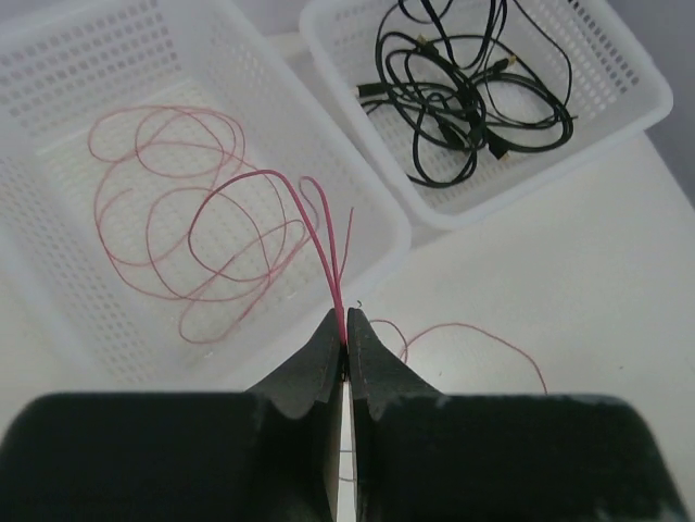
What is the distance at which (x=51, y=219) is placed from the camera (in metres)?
0.373

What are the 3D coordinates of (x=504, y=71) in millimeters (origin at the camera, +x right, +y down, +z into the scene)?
(201, -256, 550)

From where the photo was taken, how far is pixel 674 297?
1.666 ft

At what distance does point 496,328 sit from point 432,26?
14.34 inches

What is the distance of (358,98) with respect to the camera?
493mm

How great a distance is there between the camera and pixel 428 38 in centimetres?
52.0

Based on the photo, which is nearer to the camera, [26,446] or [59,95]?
[26,446]

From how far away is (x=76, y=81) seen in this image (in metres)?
0.398

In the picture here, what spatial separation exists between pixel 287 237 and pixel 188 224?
3.86 inches

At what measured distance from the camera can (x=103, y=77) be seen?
0.412 metres

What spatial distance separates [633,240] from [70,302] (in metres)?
0.598

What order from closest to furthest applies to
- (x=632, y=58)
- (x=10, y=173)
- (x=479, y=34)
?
(x=10, y=173)
(x=632, y=58)
(x=479, y=34)

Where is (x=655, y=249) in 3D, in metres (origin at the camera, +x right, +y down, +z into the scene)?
(0.379, -0.023, 0.524)

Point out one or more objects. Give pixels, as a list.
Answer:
- thin red cable (163, 218)

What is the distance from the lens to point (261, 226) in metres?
0.434

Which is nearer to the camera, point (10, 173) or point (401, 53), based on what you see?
point (10, 173)

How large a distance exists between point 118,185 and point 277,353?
0.254 metres

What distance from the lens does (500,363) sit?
44.7 cm
